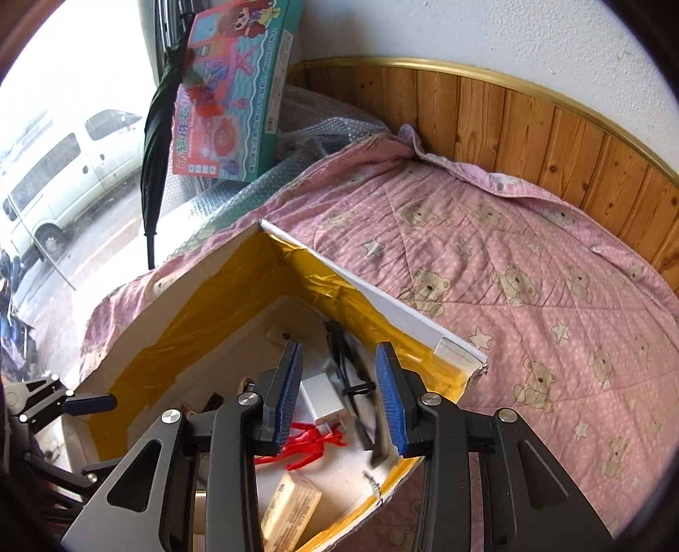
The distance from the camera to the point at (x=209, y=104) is 44.9 cm.
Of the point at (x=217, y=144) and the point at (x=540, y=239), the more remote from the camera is the point at (x=217, y=144).
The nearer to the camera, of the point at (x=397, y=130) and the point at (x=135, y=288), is the point at (x=135, y=288).
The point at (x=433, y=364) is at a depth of 17.2 cm.
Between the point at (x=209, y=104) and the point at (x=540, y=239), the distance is 71.4 cm.
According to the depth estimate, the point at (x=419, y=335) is 16.2 cm from the camera.
